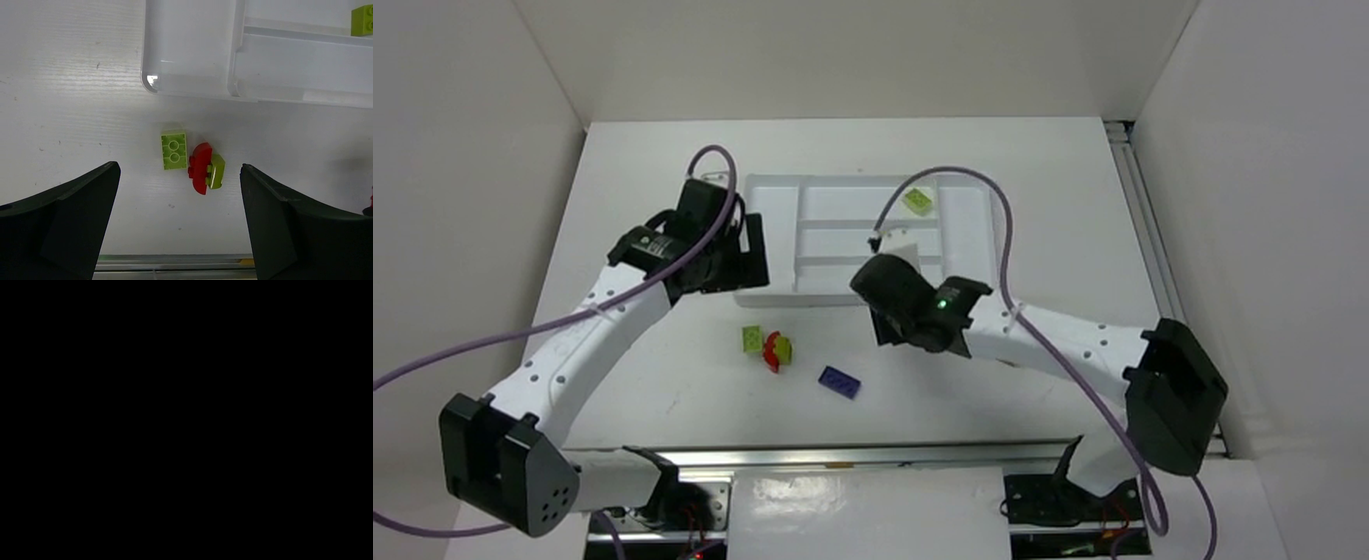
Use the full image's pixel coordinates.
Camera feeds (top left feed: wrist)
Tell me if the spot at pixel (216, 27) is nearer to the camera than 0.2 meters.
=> no
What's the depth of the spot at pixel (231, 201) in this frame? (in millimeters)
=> 338 millimeters
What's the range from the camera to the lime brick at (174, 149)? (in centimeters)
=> 28.9 centimeters
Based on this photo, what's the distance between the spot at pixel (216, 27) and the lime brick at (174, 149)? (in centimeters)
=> 15.8 centimeters
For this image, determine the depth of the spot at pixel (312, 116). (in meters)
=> 0.317 meters
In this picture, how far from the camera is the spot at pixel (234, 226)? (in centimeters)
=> 34.9 centimeters
